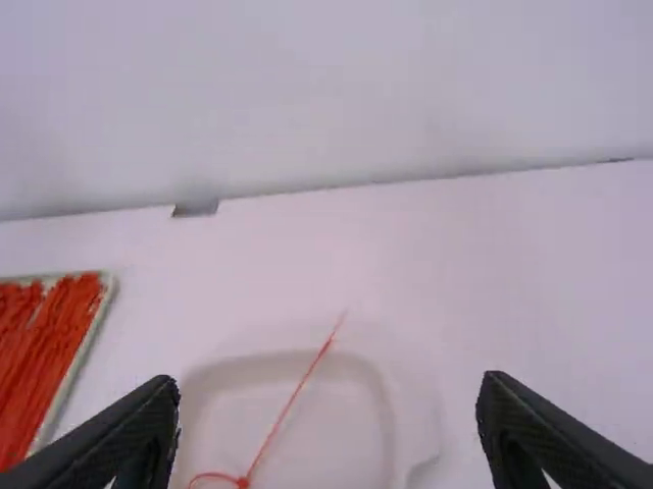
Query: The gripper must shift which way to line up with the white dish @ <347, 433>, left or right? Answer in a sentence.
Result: Pretty sure it's right.
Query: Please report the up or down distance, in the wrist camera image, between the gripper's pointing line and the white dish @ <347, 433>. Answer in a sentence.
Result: I'd say 203 mm down.
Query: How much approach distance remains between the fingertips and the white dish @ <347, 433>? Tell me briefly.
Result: 155 mm along the approach axis.
